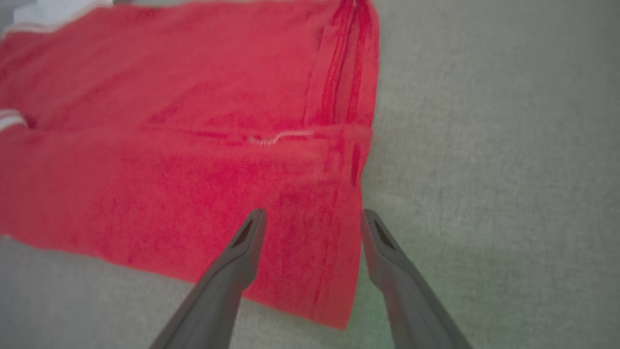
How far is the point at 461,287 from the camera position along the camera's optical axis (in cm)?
12.5

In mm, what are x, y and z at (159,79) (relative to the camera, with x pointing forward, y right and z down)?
(191, -123, -91)

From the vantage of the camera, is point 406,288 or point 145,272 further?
point 145,272

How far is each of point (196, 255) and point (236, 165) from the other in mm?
61

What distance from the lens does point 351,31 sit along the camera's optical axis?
0.18 metres

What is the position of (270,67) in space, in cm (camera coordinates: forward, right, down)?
(18.2, -3.1, -9.5)

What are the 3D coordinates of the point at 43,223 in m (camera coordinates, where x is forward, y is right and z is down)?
(0.161, -0.192, 0.023)

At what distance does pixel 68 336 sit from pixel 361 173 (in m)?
0.21

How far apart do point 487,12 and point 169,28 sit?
0.901 feet

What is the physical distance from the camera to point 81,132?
18.2 cm

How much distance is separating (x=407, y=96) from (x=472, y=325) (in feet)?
0.47

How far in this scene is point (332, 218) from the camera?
0.14 metres

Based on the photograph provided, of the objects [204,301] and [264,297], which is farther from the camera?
[264,297]

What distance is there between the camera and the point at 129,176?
16.2cm

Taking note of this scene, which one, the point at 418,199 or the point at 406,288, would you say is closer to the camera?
the point at 406,288

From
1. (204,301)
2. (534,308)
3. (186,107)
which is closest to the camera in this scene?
(204,301)

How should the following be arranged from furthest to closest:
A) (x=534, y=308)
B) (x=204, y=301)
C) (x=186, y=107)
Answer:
(x=186, y=107) > (x=534, y=308) > (x=204, y=301)

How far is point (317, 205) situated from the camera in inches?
5.44

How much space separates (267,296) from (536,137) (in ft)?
0.63

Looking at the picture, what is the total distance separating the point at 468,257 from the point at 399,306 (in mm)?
85

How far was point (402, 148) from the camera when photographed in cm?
15.0

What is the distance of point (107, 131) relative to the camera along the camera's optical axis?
17.7 centimetres

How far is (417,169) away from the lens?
5.72 inches
